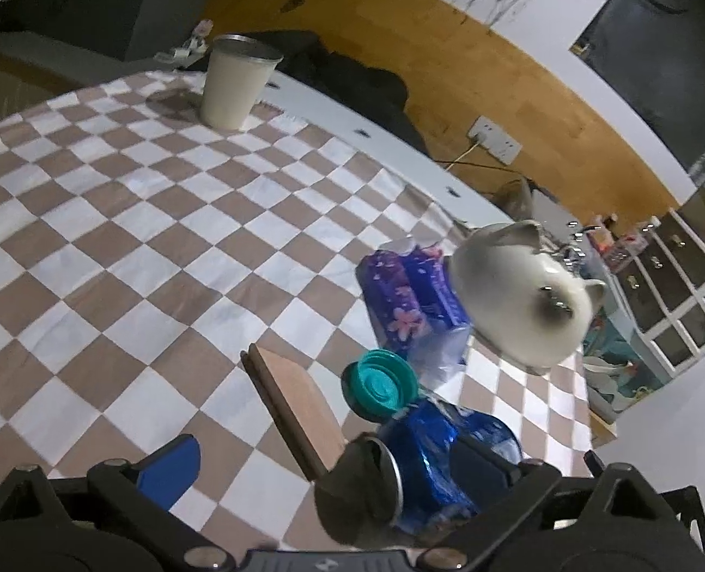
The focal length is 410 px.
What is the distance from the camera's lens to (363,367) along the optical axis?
0.931 feet

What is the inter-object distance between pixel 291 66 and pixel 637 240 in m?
1.027

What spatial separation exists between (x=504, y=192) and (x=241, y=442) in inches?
50.37

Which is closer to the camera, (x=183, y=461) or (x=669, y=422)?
(x=183, y=461)

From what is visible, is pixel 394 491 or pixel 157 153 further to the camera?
pixel 157 153

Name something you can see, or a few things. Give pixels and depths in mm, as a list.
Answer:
- checkered cloth (109, 231): 262 mm
- plush cat (523, 302): 373 mm

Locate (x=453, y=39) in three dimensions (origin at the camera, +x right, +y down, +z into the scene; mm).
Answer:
(324, -791, 1088)

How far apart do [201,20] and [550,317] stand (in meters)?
1.515

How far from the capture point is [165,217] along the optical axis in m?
0.301

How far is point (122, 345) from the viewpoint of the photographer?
21.0cm

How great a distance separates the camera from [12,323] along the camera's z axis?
17.8 centimetres

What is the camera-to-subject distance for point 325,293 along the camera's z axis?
32.9 cm

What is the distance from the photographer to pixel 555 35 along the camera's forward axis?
987 millimetres

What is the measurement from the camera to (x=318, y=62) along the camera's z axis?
3.210 feet

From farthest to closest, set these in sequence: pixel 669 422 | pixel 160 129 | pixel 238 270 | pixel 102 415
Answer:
pixel 669 422, pixel 160 129, pixel 238 270, pixel 102 415

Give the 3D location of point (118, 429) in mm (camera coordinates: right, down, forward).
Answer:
(-122, 72, 176)

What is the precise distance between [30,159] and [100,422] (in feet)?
0.869

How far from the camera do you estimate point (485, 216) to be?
677 mm
